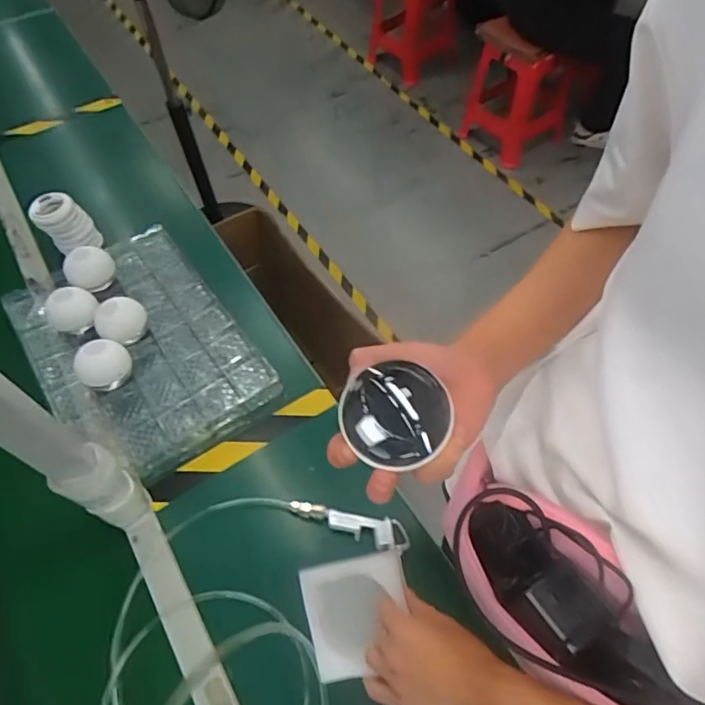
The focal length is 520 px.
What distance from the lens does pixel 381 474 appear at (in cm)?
36.0

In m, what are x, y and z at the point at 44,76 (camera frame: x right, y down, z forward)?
(-0.978, -0.876, 1.706)

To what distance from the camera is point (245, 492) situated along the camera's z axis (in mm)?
753

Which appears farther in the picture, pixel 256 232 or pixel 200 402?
pixel 256 232

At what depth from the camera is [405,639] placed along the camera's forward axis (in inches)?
17.69

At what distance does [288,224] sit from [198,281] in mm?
1320

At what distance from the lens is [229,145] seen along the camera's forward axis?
2.572 m

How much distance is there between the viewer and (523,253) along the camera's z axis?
2.054 m

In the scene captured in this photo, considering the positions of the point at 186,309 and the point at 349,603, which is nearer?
the point at 349,603

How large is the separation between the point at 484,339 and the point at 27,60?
6.172 feet

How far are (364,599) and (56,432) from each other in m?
0.359

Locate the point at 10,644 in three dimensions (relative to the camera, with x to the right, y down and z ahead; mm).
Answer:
(-512, 438, 795)

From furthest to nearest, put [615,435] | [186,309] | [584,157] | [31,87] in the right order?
1. [584,157]
2. [31,87]
3. [186,309]
4. [615,435]

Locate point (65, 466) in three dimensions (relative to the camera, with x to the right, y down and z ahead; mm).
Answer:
(-310, 123, 574)

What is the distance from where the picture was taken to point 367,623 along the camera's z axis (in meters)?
0.530

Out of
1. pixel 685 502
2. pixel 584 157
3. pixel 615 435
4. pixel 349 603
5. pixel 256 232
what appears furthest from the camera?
pixel 584 157

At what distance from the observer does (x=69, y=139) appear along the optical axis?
1276mm

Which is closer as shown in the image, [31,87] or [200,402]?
[200,402]

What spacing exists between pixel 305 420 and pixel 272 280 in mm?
865

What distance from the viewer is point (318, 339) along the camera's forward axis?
1770 mm

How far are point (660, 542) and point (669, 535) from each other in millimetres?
10

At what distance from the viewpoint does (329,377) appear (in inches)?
71.23

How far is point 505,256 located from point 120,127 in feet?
4.549
